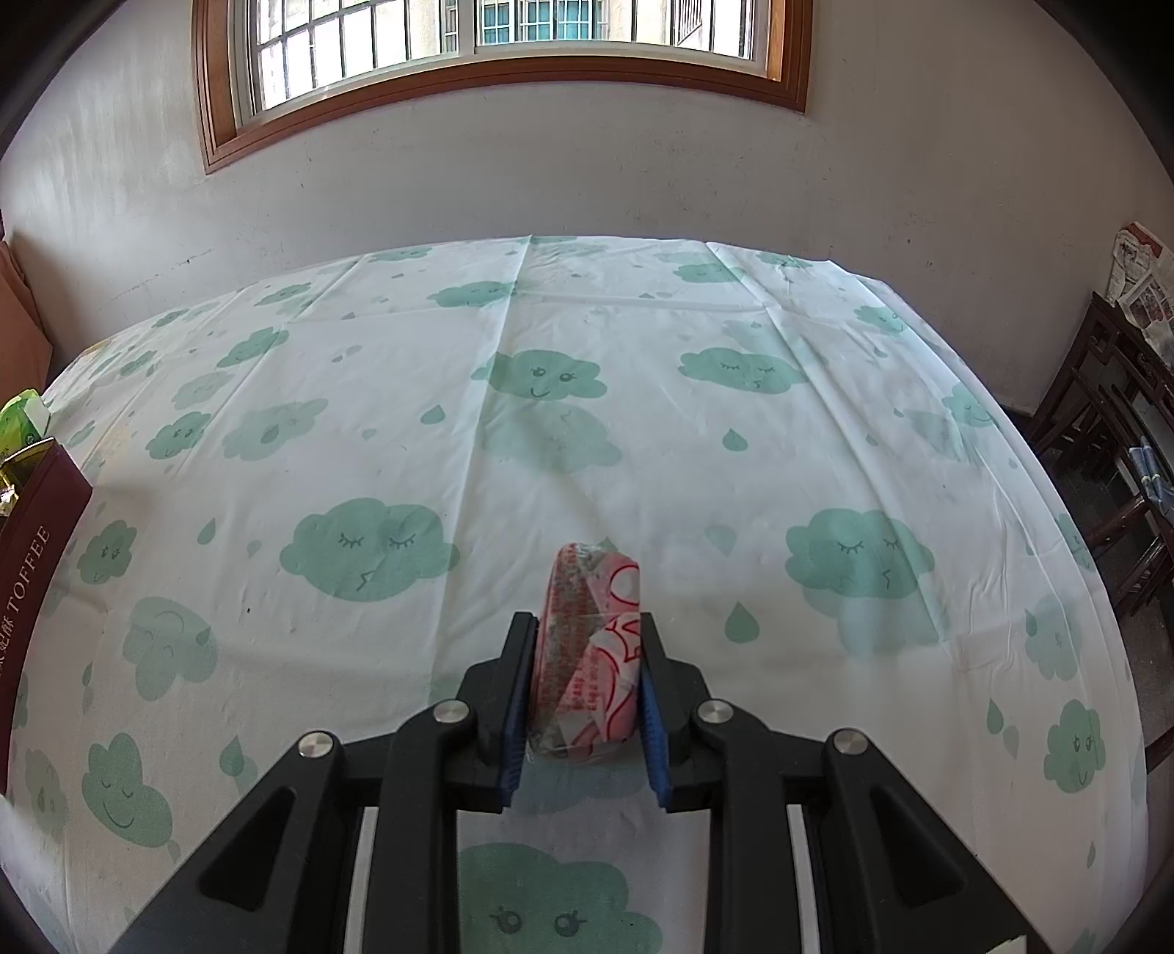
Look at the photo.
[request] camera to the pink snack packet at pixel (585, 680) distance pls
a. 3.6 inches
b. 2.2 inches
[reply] a
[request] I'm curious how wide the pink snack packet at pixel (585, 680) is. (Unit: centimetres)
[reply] 2.3 centimetres
